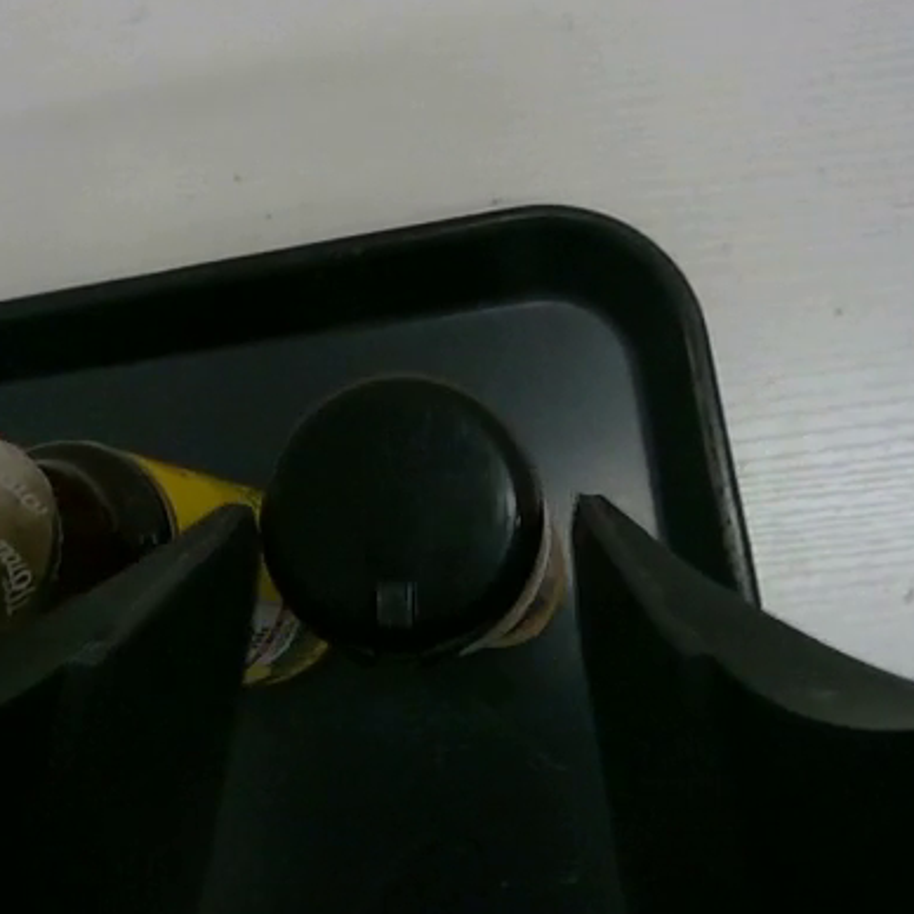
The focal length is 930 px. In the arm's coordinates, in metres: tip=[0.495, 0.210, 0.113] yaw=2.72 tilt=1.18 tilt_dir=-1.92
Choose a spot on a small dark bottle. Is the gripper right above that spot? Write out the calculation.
Small dark bottle: pixel (411, 545)
Going straight down, the gripper lands at: (413, 521)
Offset right in the image ≈ 0.004 m
Offset up in the image ≈ -0.006 m
Image right, in the arm's axes = (cos(yaw), sin(yaw)) = (cos(2.72), sin(2.72)) = (-0.912, 0.409)
Image up, in the arm's axes = (-sin(yaw), cos(yaw)) = (-0.409, -0.912)
Move = offset right × image right + offset up × image up = 0.004 × (-0.912, 0.409) + (-0.006) × (-0.409, -0.912) = (-0.001, 0.007) m
Target = tip + move = (0.495, 0.210) + (-0.001, 0.007) = (0.494, 0.217) m
Length of the move = √((-0.001)² + 0.007²) = 0.007 m
Lined up (within 0.02 m)? 0.007 < 0.02, so yes
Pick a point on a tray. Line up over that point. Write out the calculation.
Tray: pixel (418, 811)
Going straight down, the gripper lands at: (413, 521)
Offset right in the image ≈ -0.019 m
Offset up in the image ≈ -0.053 m
Image right, in the arm's axes = (cos(yaw), sin(yaw)) = (cos(2.72), sin(2.72)) = (-0.912, 0.409)
Image up, in the arm's axes = (-sin(yaw), cos(yaw)) = (-0.409, -0.912)
Move = offset right × image right + offset up × image up = -0.019 × (-0.912, 0.409) + (-0.053) × (-0.409, -0.912) = (0.039, 0.041) m
Target = tip + move = (0.495, 0.210) + (0.039, 0.041) = (0.534, 0.251) m
Length of the move = √(0.039² + 0.041²) = 0.057 m
Lined up before the move (within 0.02 m)? 0.057 ≥ 0.02, so no
